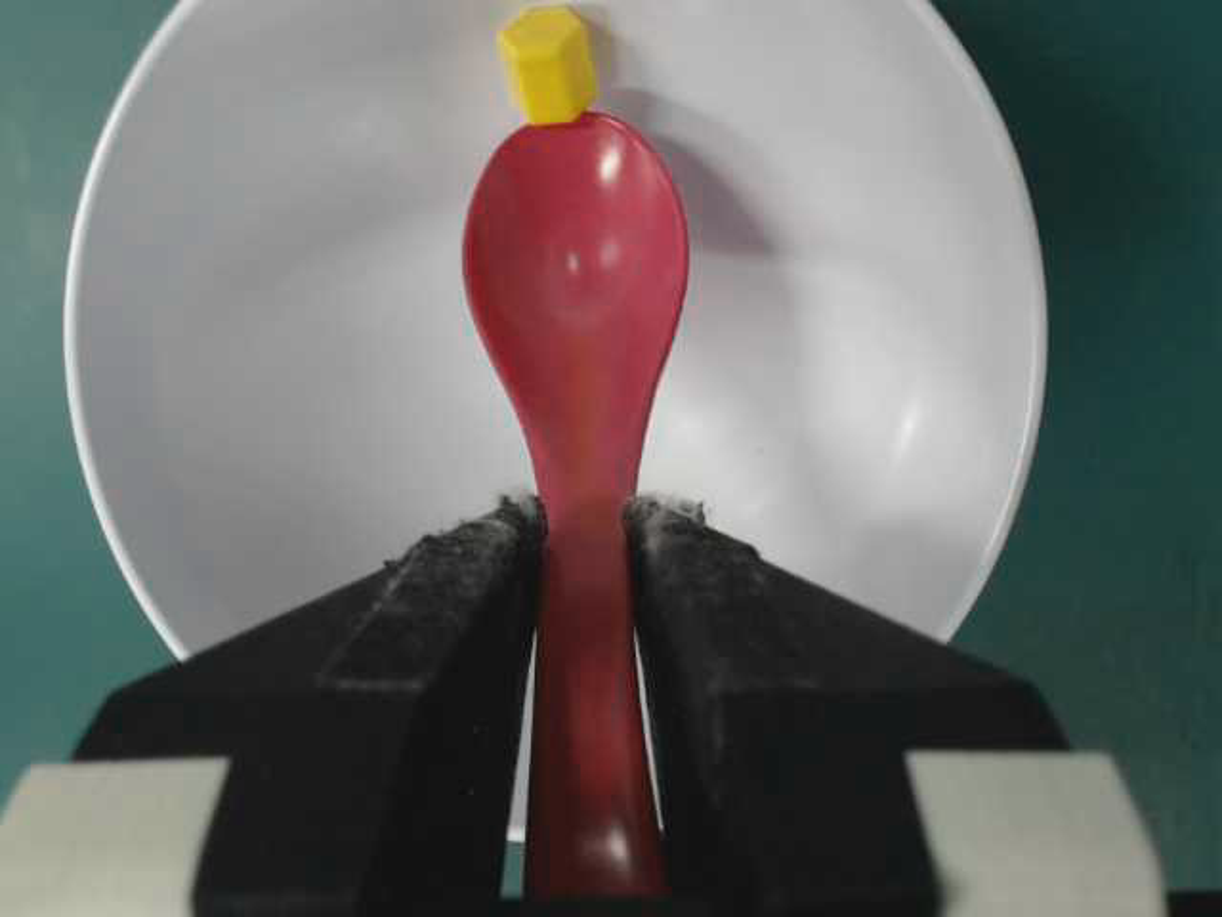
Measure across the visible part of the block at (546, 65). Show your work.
True span ~ 1.4 cm
Endpoints: (507, 72), (594, 57)
Span in pixels = sqrt((594 - 507)**2 + (72 - 57)**2) = 88 px
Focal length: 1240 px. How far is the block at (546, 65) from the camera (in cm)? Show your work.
Depth = focal length * true span / span in pixels = 1240 * 1.4 / 88 = 19.7 cm
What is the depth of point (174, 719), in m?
0.083
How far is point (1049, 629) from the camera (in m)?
0.239
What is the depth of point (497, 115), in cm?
22.8
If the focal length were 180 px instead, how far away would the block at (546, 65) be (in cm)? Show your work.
Depth = focal length * true span / span in pixels = 180 * 1.4 / 88 = 2.9 cm
